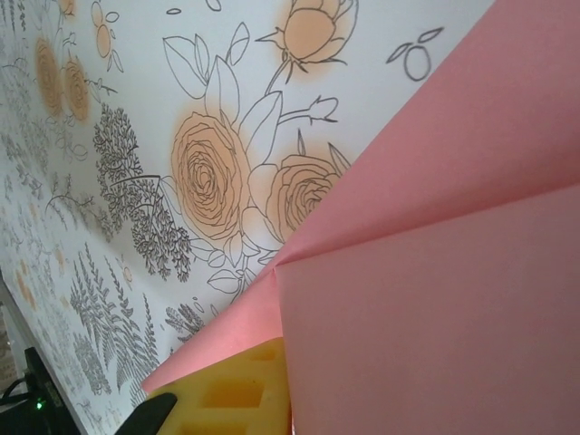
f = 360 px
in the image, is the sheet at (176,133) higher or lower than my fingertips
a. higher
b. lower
a. higher
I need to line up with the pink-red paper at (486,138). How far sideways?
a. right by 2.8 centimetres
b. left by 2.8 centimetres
a. right by 2.8 centimetres
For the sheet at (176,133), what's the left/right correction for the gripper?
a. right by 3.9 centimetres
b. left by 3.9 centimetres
b. left by 3.9 centimetres
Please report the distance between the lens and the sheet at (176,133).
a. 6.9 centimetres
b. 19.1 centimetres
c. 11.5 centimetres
c. 11.5 centimetres
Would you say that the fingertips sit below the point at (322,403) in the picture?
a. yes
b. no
b. no
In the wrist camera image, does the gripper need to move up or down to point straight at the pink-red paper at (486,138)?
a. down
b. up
b. up
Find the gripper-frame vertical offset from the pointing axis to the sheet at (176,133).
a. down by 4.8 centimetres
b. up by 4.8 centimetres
b. up by 4.8 centimetres
